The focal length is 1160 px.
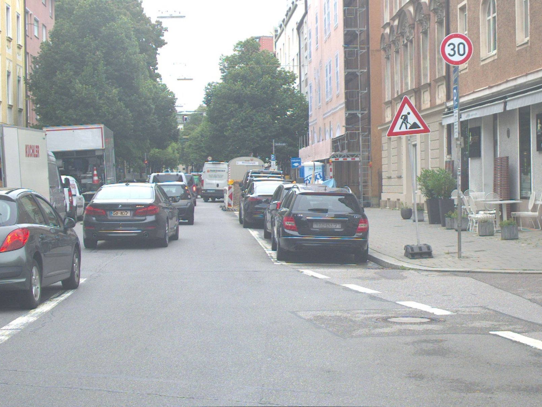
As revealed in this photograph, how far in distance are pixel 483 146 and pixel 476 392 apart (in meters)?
27.6

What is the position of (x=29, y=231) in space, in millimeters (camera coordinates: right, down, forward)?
(-2837, 326, 13665)

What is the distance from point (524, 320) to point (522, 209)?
1891cm

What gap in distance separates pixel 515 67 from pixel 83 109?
37.5 metres

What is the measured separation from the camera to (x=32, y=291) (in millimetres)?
13532

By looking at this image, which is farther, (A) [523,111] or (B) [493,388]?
(A) [523,111]

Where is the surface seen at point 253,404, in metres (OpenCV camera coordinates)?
(-0.12, 1.36, 7.94)

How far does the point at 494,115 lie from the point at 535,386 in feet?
85.8

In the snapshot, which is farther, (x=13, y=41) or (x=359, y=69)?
(x=13, y=41)

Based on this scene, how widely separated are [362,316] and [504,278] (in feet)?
18.8

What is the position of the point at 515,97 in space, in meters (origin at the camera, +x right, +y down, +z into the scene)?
(6.67, -2.88, 31.64)

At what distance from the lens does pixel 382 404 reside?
801 centimetres

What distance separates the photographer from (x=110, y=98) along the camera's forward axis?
214 ft

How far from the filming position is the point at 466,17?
1486 inches

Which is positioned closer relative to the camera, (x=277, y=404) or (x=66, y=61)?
(x=277, y=404)

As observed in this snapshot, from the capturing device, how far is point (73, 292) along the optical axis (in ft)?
52.6

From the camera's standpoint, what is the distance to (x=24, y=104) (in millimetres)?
67524

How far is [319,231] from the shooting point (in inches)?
850

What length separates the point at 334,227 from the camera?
21.6m

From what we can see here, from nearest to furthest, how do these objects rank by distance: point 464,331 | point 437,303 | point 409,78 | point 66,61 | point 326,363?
point 326,363, point 464,331, point 437,303, point 409,78, point 66,61

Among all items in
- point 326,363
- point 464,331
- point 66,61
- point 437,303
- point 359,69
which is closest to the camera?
point 326,363

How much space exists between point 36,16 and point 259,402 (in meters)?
66.5

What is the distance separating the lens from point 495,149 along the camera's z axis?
1348 inches
